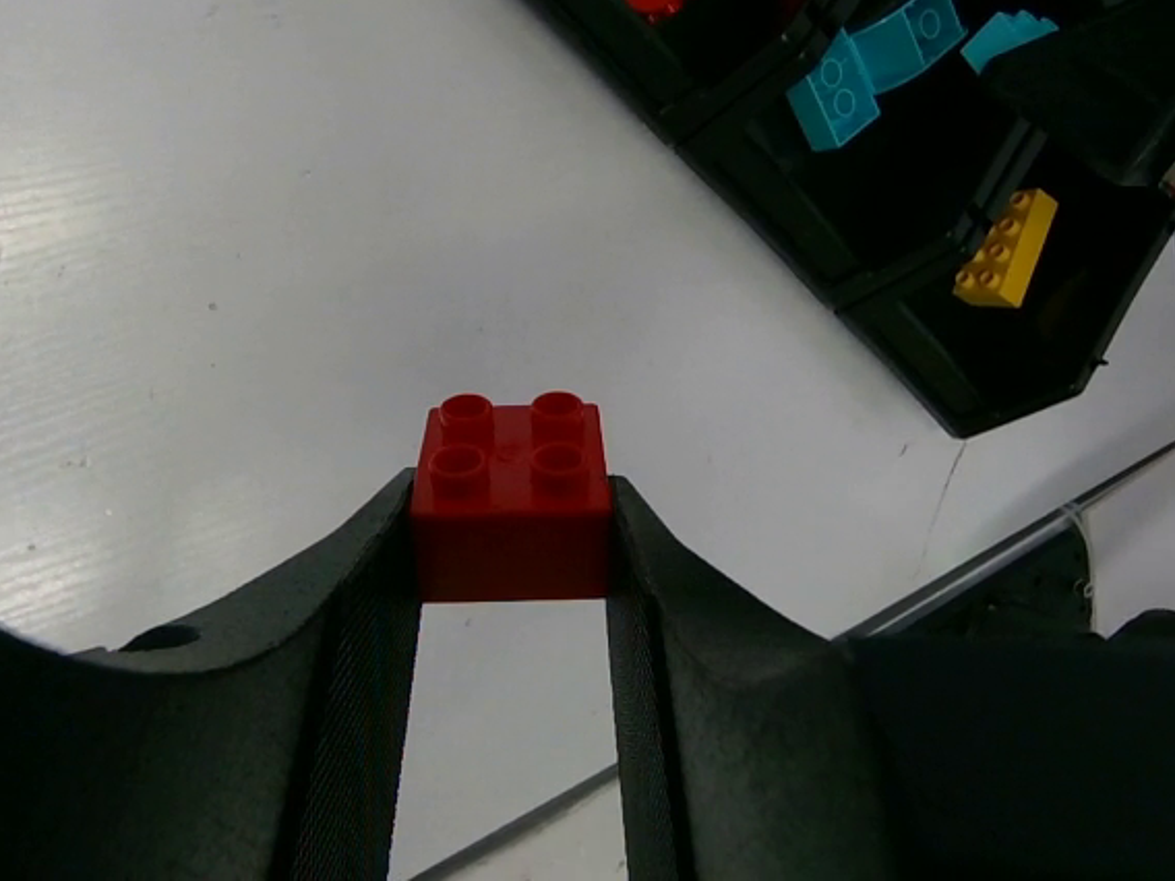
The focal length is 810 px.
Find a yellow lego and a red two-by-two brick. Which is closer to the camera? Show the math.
Yellow lego: at (993, 280), depth ≈ 44.2 cm
Red two-by-two brick: at (511, 489), depth ≈ 13.2 cm
Comparison: 13.2 < 44.2
Closer to the camera: red two-by-two brick
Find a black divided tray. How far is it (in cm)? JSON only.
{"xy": [874, 220], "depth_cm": 40.2}
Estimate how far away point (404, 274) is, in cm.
34.1
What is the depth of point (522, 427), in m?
0.15
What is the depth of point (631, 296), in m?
0.39
